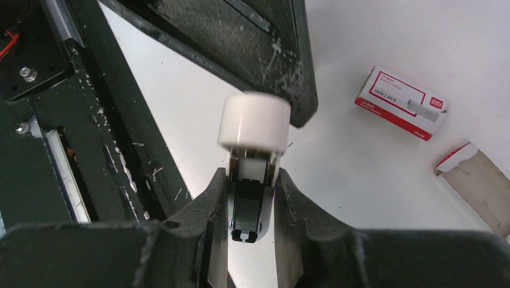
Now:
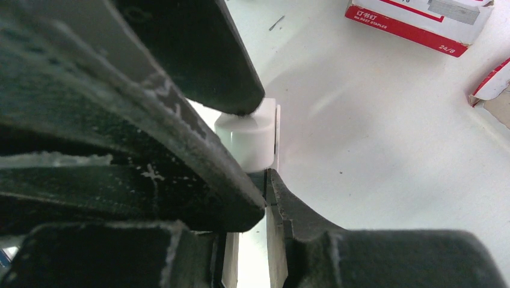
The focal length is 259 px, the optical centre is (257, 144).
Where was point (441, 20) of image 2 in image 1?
[415, 115]
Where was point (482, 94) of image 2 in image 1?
[442, 167]
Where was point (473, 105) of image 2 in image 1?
[436, 174]
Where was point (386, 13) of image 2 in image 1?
[380, 105]
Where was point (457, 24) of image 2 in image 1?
[425, 120]
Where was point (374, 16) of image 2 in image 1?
[373, 106]
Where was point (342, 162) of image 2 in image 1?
[342, 199]
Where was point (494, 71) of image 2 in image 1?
[450, 154]
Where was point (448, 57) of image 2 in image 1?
[420, 140]
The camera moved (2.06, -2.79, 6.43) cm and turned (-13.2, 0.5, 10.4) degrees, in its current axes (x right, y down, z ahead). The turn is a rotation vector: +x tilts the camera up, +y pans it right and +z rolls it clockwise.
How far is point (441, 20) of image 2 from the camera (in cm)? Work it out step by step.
In image 1: (415, 115)
Lens distortion: small
With the camera's turn undone = (415, 115) rotated by (13.2, -0.5, -10.4) degrees = (409, 22)
Disparity in x = 409 - 441 = -32 px
Pixels from centre = 409 - 257 = 152 px
Depth = (focal length · move right - pixels from centre · move ahead) / disparity = (259 · 2.06 - 152 · 6.43) / (-32) = (533.54 - 977.36) / (-32) = -443.82 / (-32) = 13.9 cm
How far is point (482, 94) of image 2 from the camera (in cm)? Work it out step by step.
In image 1: (442, 167)
Lens distortion: small
With the camera's turn undone = (442, 167) rotated by (13.2, -0.5, -10.4) degrees = (438, 73)
Disparity in x = 438 - 482 = -44 px
Pixels from centre = 438 - 257 = 181 px
Depth = (focal length · move right - pixels from centre · move ahead) / disparity = (259 · 2.06 - 181 · 6.43) / (-44) = (533.54 - 1163.83) / (-44) = -630.29 / (-44) = 14.3 cm
